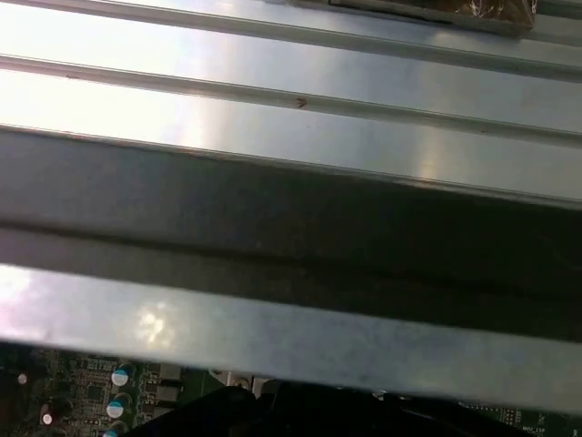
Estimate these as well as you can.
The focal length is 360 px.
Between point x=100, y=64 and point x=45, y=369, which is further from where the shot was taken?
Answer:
point x=100, y=64
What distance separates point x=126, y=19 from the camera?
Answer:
about 0.212 m
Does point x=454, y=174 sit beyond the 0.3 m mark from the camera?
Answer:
no
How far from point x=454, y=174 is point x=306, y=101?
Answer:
about 0.097 m
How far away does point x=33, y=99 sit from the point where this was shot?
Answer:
about 0.201 m
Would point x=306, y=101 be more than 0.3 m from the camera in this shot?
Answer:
no
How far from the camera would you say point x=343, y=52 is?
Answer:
about 0.214 m
